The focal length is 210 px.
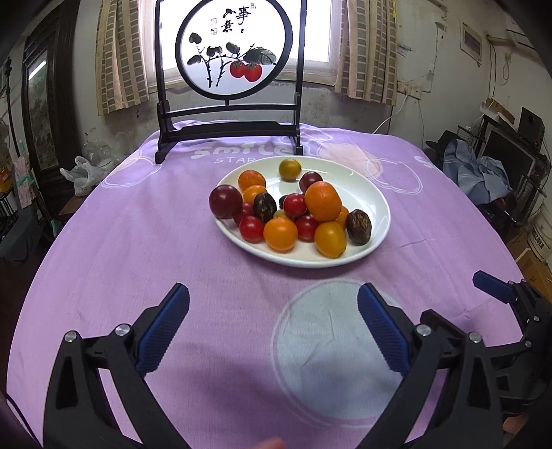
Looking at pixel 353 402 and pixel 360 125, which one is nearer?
pixel 353 402

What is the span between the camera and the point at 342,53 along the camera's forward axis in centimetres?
68.2

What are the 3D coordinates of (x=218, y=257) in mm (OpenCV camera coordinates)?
(-65, 36, 246)

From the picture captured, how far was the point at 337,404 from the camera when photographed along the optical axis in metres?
0.13

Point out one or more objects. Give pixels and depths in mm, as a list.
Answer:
- black-framed round painted screen (235, 48): 340 mm
- white plate (366, 193): 324 mm
- dark red plum (225, 201): 235 mm

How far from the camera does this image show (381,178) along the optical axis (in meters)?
0.40

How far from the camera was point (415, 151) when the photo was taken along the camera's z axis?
534 millimetres

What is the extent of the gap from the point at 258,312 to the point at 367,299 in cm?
12.8

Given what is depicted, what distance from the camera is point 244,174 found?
1.037 feet

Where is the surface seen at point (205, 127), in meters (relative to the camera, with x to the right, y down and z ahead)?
(-0.172, -0.252, 0.477)

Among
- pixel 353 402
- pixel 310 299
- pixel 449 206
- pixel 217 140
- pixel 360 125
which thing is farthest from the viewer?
pixel 360 125

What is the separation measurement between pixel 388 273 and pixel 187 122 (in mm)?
691

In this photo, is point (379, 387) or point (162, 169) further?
point (162, 169)

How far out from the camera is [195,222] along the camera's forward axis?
28.8 cm

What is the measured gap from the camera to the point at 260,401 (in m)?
0.13

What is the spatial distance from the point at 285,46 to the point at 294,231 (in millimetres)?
380

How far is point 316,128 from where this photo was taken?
0.59 m

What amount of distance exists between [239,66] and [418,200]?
475 mm
